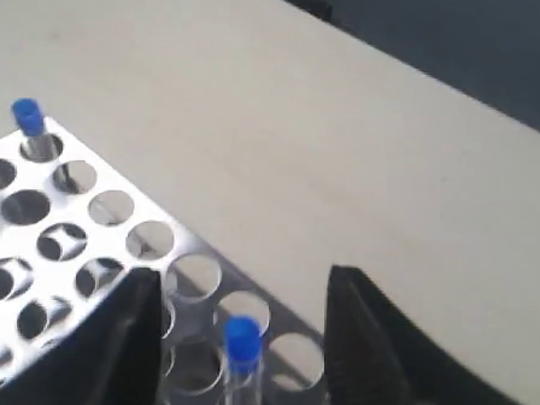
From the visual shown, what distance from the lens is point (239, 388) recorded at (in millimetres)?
198

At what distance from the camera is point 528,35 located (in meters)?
0.715

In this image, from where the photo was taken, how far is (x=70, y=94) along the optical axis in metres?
0.446

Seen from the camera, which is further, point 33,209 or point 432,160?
point 432,160

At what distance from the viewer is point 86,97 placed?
445 mm

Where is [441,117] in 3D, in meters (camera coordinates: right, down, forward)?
(0.133, -0.066, 0.465)

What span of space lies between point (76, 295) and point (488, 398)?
0.616 ft

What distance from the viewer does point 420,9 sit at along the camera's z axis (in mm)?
810

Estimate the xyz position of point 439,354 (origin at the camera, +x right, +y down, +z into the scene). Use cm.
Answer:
(2.4, 2.1, 8.8)

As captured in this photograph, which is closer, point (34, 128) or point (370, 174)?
point (34, 128)

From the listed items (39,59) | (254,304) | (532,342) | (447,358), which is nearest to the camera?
(447,358)

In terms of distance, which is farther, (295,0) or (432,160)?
(295,0)

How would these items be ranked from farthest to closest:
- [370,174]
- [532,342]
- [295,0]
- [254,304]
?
[295,0]
[370,174]
[532,342]
[254,304]

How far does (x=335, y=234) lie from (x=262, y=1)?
28.8 cm

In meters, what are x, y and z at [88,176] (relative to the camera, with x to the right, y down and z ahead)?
(-0.086, -0.012, 0.280)

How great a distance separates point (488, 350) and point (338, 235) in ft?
0.339

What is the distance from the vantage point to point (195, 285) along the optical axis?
10.01 inches

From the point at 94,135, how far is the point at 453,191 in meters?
0.253

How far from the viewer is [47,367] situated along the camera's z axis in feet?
0.265

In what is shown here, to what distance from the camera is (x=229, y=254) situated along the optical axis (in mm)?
359

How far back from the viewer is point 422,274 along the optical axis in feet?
1.188

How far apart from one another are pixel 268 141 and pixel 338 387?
32.8cm

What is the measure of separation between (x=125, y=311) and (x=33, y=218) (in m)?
0.183
